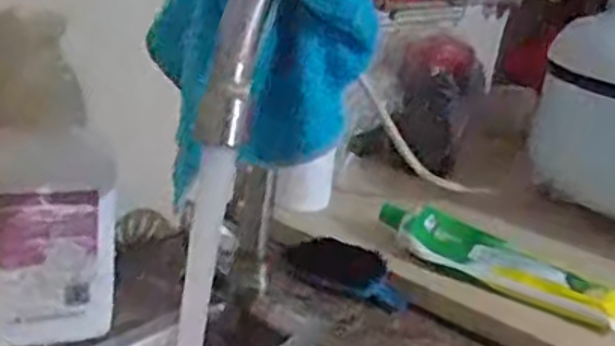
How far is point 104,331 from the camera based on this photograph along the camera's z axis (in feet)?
1.744

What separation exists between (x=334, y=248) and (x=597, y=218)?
0.235m

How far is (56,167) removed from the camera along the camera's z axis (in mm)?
511

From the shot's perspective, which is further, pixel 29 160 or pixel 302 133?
pixel 29 160

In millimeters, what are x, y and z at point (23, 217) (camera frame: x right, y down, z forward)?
(-161, 25, 480)

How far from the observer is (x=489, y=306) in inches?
23.64

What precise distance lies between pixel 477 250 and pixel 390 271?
0.225 feet

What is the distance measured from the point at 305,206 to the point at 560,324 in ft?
0.748

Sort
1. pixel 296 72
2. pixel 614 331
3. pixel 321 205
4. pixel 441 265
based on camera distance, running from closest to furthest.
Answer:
pixel 296 72, pixel 614 331, pixel 441 265, pixel 321 205

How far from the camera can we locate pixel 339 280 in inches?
24.49

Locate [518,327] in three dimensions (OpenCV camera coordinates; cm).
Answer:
(14.4, 10.6, 58.2)

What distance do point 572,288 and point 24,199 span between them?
372mm

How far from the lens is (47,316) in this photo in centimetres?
51.3

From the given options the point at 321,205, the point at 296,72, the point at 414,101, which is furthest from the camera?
the point at 414,101

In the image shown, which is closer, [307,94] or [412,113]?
[307,94]

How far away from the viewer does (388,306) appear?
61.0cm

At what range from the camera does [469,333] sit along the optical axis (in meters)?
0.593

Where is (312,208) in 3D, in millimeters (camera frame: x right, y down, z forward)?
(4, 29, 707)

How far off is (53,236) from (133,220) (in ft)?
0.461

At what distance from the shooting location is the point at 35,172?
508 mm

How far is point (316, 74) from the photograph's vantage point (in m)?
0.400

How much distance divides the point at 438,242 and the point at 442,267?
0.023m
